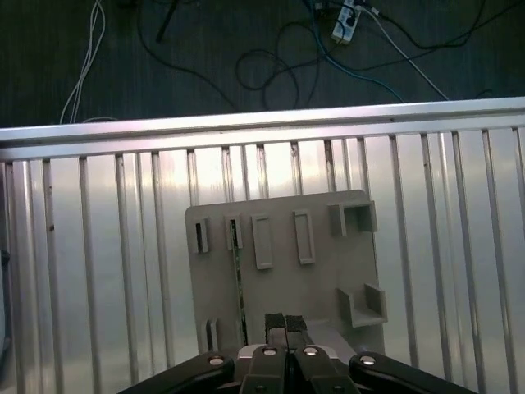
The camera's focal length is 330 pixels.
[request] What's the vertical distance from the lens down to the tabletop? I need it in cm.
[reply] 37.0 cm.
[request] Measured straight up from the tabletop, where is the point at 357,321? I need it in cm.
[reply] 4.1 cm.
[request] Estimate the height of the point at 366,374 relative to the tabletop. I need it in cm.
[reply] 26.0 cm.
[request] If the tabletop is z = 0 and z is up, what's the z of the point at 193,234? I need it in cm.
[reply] 2.7 cm.
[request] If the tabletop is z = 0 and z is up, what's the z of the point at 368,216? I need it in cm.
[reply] 3.7 cm.
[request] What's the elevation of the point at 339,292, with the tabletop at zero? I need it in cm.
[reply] 1.5 cm.
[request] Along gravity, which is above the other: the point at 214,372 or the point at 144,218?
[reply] The point at 214,372.
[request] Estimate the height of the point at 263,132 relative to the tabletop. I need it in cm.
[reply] 0.0 cm.
